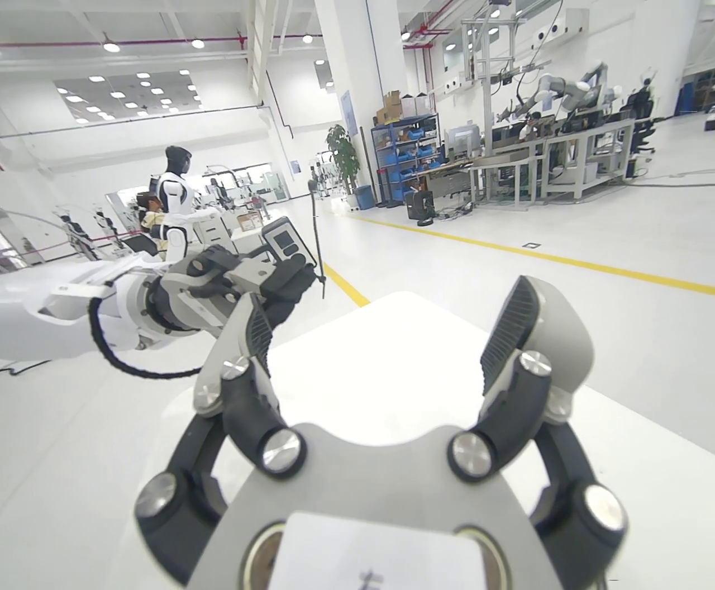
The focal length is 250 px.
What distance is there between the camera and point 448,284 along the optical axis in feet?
6.698

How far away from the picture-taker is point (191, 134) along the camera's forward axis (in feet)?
18.784

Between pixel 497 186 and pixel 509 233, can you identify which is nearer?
pixel 509 233

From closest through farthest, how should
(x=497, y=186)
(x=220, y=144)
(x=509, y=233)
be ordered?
(x=509, y=233) < (x=497, y=186) < (x=220, y=144)

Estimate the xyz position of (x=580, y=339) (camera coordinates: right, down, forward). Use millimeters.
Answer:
(59, 19, 73)

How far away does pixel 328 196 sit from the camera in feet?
20.825

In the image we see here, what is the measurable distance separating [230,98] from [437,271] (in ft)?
22.740

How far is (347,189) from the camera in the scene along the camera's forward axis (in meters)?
5.599

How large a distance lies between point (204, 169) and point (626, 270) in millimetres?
7266

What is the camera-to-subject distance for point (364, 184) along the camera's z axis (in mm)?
5353

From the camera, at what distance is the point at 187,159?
238.3 centimetres

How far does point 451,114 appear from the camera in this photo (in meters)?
5.084

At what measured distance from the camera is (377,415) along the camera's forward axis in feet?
1.239

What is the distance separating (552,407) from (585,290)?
6.517 ft

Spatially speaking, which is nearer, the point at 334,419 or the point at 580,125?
the point at 334,419

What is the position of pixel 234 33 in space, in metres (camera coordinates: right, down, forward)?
(-3.283, -5.514, 5.653)
